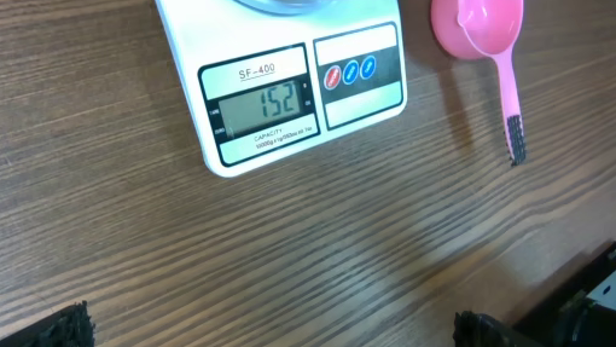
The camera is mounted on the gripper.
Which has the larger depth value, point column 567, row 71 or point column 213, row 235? Point column 567, row 71
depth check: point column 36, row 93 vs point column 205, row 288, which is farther Point column 205, row 288
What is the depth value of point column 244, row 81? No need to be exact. ~211 mm
